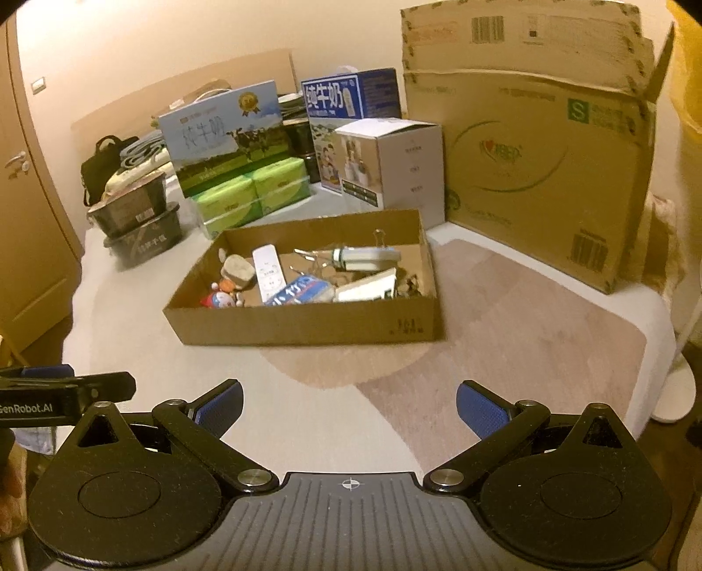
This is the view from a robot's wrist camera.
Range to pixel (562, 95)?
27.2 centimeters.
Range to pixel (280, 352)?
37.9 centimeters.
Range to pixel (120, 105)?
111.7 centimeters.
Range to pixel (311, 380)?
34.3 centimeters.
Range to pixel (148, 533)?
3.6 centimeters.
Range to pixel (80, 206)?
123.8 centimeters.
